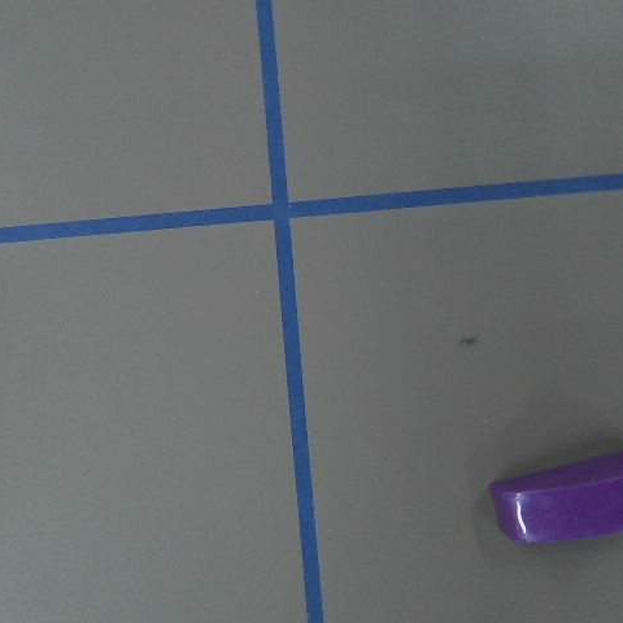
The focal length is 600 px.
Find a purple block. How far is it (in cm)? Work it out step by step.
Position in the image: (589, 499)
Endpoints: (564, 467), (580, 537)
Size in pixels = √((580 − 564)² + (537 − 467)²) = 72 px
Physical size ≈ 4.1 cm
Depth = focal length × physical size / size in pixels = 600 × 4.1 / 72 = 34.2 cm
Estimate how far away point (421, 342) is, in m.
0.373
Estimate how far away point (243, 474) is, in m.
0.377
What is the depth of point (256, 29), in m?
0.376
